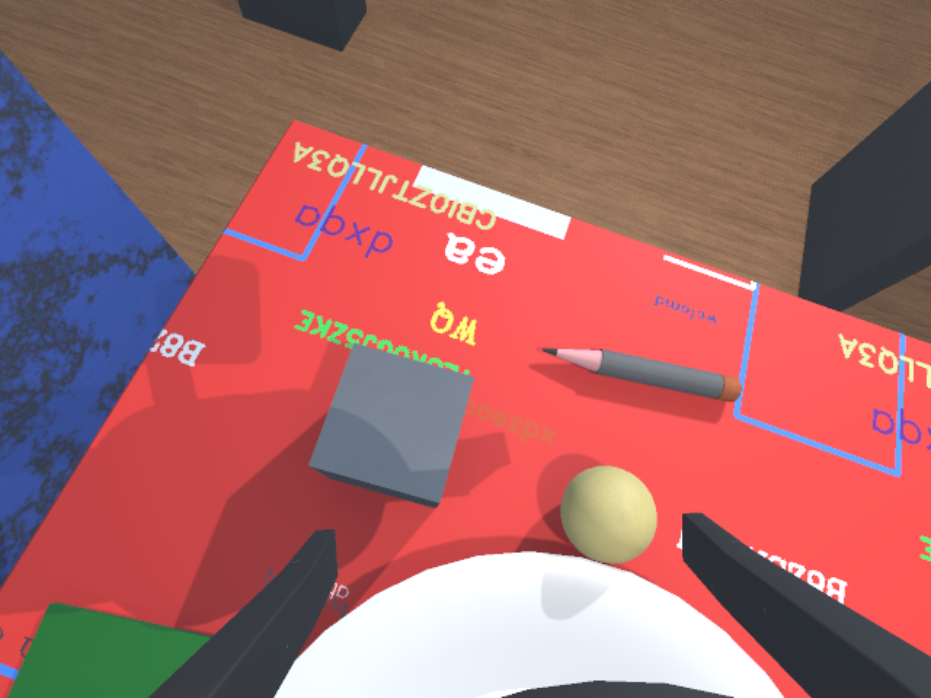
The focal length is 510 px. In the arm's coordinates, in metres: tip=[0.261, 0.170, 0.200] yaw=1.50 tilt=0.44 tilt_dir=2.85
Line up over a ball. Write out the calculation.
Ball: at (608, 514)
Spot straight below the gripper: (470, 538)
Error right in the picture ≈ 0.056 m
Error up in the picture ≈ 0.008 m
Picture right, in the arm's axes = (cos(yaw), sin(yaw)) = (cos(1.50), sin(1.50)) = (0.071, 0.997)
Picture up, in the arm's axes = (-sin(yaw), cos(yaw)) = (-0.997, 0.071)
Move = error right × picture right + error up × picture up = 0.056 × (0.071, 0.997) + 0.008 × (-0.997, 0.071) = (-0.004, 0.056) m
New position = tip + move = (0.261, 0.170) + (-0.004, 0.056) = (0.257, 0.226) m
Length of the move = √((-0.004)² + 0.056²) = 0.056 m
Already lined up (within 0.02 m)? 0.056 ≥ 0.02, so no
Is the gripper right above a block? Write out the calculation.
Block: at (393, 425)
Spot straight below the gripper: (470, 538)
Error right in the picture ≈ -0.034 m
Error up in the picture ≈ 0.046 m
Picture right, in the arm's axes = (cos(yaw), sin(yaw)) = (cos(1.50), sin(1.50)) = (0.071, 0.997)
Picture up, in the arm's axes = (-sin(yaw), cos(yaw)) = (-0.997, 0.071)
Move = error right × picture right + error up × picture up = -0.034 × (0.071, 0.997) + 0.046 × (-0.997, 0.071) = (-0.048, -0.031) m
New position = tip + move = (0.261, 0.170) + (-0.048, -0.031) = (0.213, 0.139) m
Length of the move = √((-0.048)² + (-0.031)²) = 0.057 m
Lined up (within 0.02 m)? 0.057 ≥ 0.02, so no
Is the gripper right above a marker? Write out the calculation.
Marker: at (653, 372)
Spot straight below the gripper: (470, 538)
Error right in the picture ≈ 0.101 m
Error up in the picture ≈ 0.077 m
Picture right, in the arm's axes = (cos(yaw), sin(yaw)) = (cos(1.50), sin(1.50)) = (0.071, 0.997)
Picture up, in the arm's axes = (-sin(yaw), cos(yaw)) = (-0.997, 0.071)
Move = error right × picture right + error up × picture up = 0.101 × (0.071, 0.997) + 0.077 × (-0.997, 0.071) = (-0.070, 0.106) m
New position = tip + move = (0.261, 0.170) + (-0.070, 0.106) = (0.191, 0.276) m
Length of the move = √((-0.070)² + 0.106²) = 0.127 m
Lined up (within 0.02 m)? 0.127 ≥ 0.02, so no
